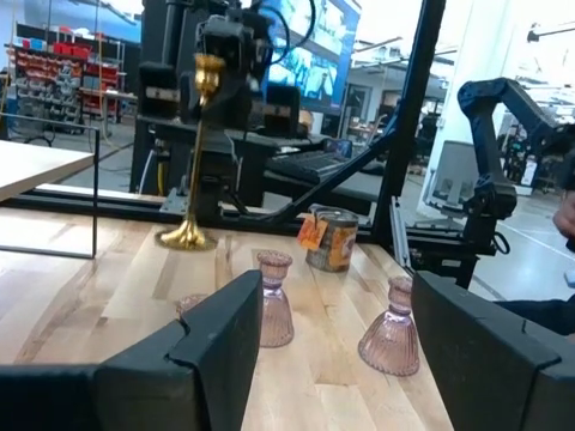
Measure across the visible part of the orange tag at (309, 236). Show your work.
Actual span ~ 4.5 cm
Edges: (306, 246), (317, 219)
Span in the image = sqrt((317 - 306)**2 + (246 - 219)**2) = 29 px
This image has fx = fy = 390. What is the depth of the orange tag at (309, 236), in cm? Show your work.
Distance = focal length * actual span / span in the image = 390 * 4.5 / 29 = 60.5 cm
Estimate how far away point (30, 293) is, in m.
0.36
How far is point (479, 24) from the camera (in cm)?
315.9
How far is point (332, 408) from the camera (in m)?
0.30
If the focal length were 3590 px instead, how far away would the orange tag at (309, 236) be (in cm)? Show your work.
Distance = focal length * actual span / span in the image = 3590 * 4.5 / 29 = 557.1 cm
